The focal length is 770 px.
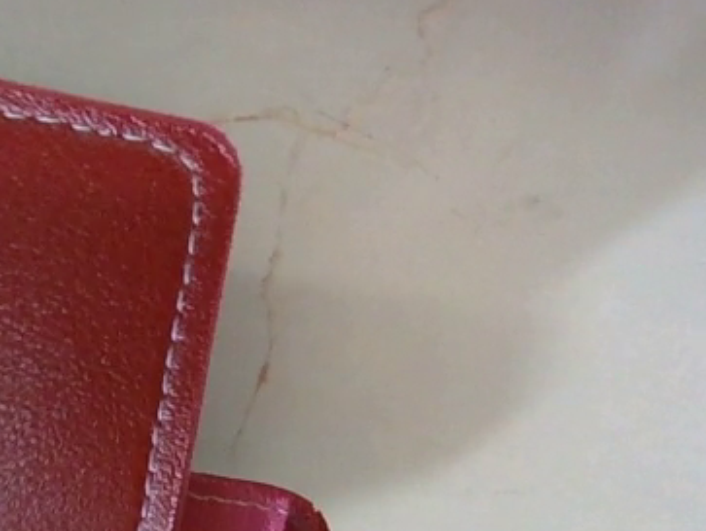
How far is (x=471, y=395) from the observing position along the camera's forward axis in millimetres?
116

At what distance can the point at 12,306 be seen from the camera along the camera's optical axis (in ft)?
0.278

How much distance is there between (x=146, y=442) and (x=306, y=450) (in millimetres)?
26

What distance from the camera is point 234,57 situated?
9.0 cm

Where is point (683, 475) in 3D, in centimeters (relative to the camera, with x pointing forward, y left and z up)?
(13.6, -5.9, -3.8)

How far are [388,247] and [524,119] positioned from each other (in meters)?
0.025

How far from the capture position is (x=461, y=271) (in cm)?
10.9

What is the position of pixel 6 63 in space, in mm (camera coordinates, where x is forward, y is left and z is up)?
(83, 38, 22)

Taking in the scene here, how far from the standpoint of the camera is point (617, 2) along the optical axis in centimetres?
10.4

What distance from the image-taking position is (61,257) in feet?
0.278

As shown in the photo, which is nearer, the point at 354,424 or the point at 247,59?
the point at 247,59

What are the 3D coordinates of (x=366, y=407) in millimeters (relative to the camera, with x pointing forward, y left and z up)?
(111, -2, -21)

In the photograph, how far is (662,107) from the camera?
111 millimetres

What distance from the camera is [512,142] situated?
105 millimetres

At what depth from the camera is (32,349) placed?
0.284 feet

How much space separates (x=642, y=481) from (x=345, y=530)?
2.15 inches

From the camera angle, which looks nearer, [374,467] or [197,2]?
[197,2]

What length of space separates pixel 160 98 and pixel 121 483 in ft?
0.155

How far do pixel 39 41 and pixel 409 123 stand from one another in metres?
0.045

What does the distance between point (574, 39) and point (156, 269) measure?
0.061 meters

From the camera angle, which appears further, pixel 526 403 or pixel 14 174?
pixel 526 403
